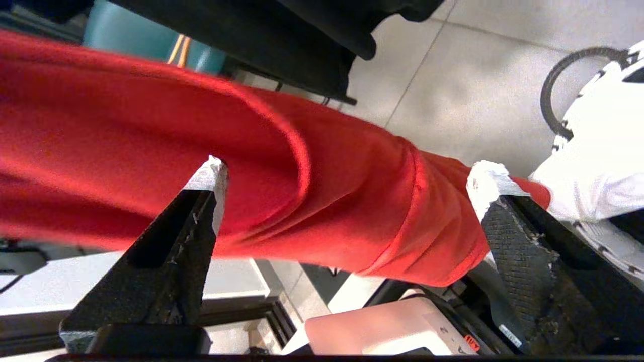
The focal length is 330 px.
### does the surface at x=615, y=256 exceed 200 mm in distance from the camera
yes

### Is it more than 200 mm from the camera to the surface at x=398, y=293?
yes

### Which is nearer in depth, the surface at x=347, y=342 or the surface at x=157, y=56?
surface at x=347, y=342

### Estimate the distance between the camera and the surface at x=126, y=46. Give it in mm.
1104

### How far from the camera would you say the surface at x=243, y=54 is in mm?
490

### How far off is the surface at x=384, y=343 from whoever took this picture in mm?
345

